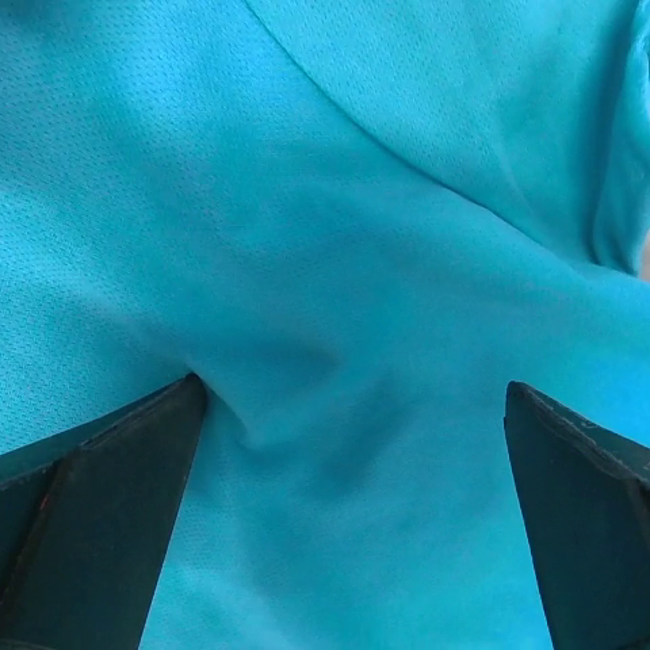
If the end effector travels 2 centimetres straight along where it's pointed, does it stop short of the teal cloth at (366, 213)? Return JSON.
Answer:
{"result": true}
